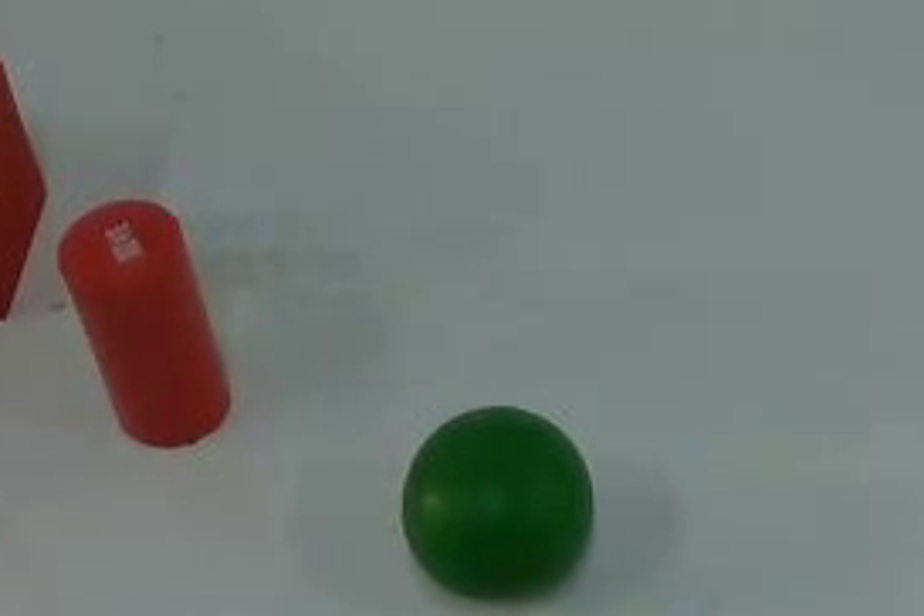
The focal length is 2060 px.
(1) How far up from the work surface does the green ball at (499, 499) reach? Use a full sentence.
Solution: As it sits, the green ball at (499, 499) is 1.4 in tall.
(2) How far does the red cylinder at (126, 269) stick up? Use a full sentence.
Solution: The red cylinder at (126, 269) stands 2.4 in high.
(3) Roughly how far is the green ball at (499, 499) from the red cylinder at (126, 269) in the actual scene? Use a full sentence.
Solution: The green ball at (499, 499) and the red cylinder at (126, 269) are 4.0 in apart.
